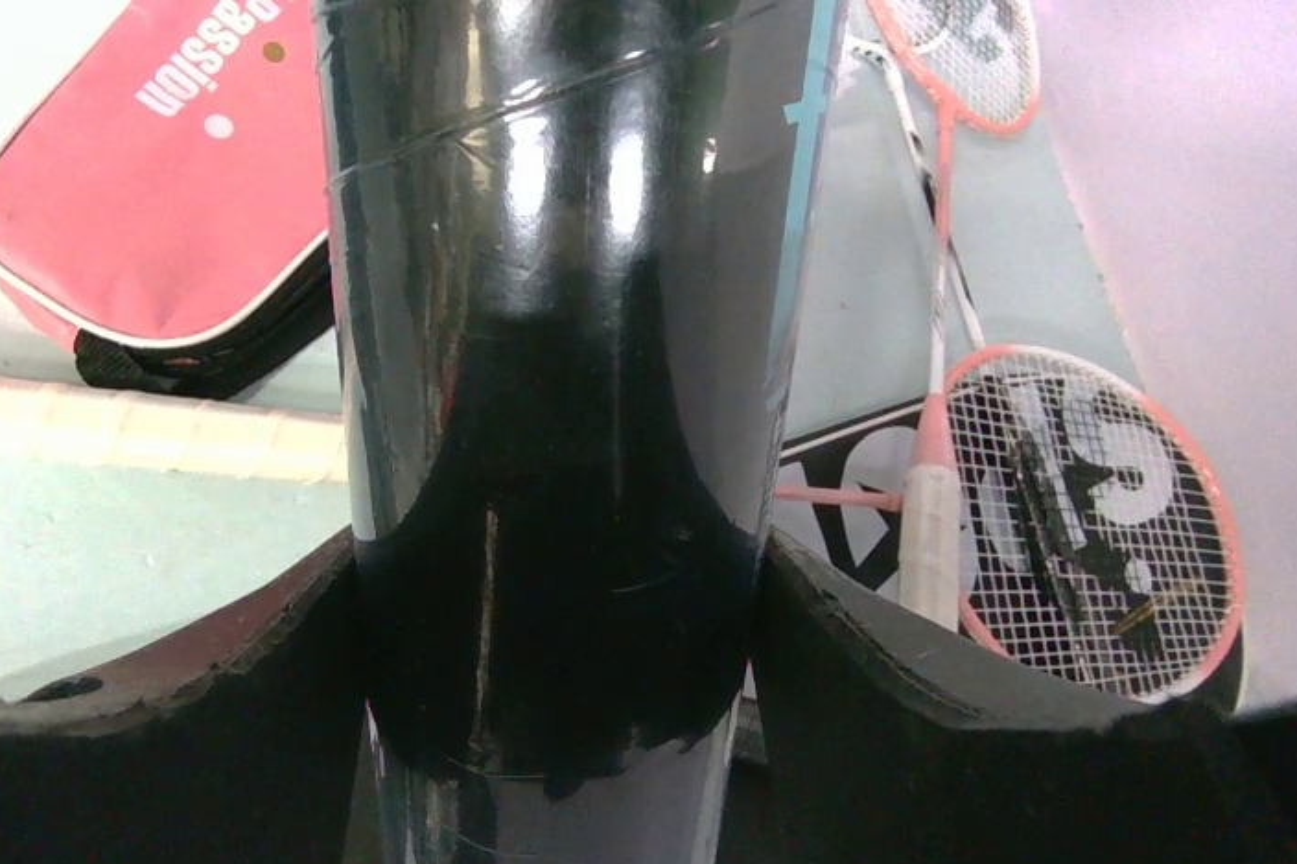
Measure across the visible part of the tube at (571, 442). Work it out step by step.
Real span ≈ 5.6 cm
Edges: (350, 442), (778, 442)
Apparent span = 778 - 350 = 428 px
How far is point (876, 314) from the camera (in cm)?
44.8
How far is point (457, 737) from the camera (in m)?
0.109
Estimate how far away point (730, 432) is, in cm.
9.6
